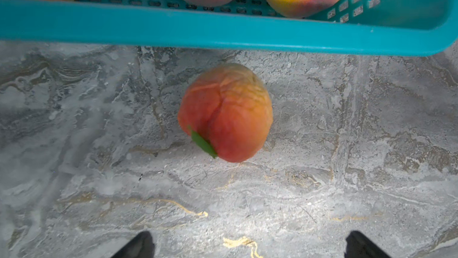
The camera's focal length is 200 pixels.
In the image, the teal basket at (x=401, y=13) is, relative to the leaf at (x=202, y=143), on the right.
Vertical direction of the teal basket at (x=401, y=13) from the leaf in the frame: up
